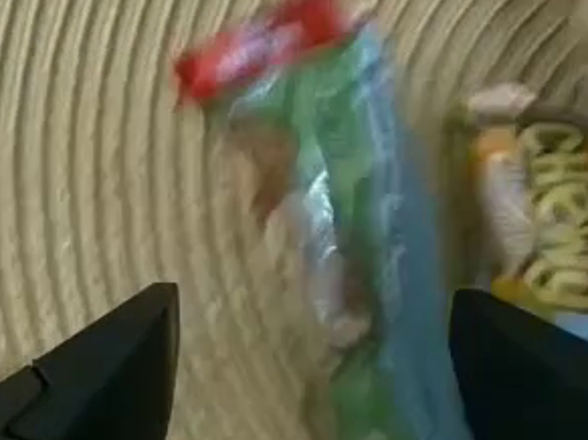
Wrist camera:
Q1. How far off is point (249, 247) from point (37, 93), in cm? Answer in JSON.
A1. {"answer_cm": 5.3}

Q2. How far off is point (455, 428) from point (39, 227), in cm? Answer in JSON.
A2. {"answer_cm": 8.6}

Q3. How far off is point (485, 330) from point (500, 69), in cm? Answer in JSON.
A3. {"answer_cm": 7.0}

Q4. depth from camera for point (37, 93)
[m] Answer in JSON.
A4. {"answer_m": 0.129}

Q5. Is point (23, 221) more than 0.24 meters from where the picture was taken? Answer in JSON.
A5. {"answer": false}

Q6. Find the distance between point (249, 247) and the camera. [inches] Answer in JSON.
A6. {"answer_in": 5.2}

